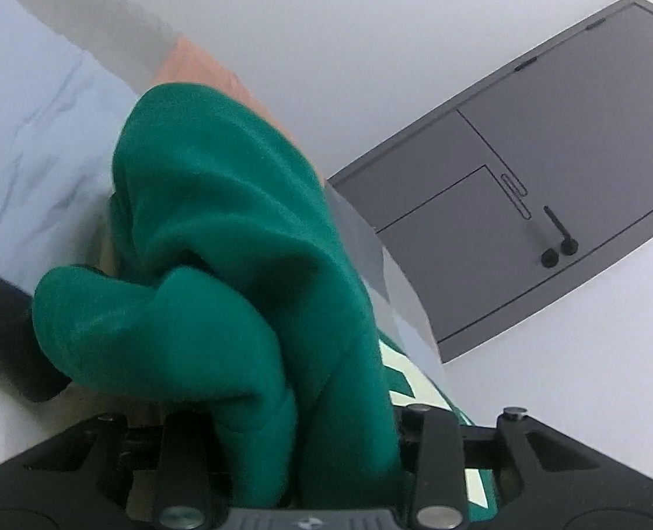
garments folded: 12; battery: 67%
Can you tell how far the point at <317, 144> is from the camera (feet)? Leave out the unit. 5.4
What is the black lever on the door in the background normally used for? Opening the door
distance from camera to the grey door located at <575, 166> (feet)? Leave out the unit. 3.8
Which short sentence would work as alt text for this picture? A gripper's camera looks at a bunched-up green cloth, with a grey door tilted in the background.
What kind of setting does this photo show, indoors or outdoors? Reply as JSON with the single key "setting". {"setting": "indoors"}
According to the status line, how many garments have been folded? The status line says 12 garments have been folded.
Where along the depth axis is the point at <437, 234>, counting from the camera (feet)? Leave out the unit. 4.4
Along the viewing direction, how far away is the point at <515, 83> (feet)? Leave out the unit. 4.7
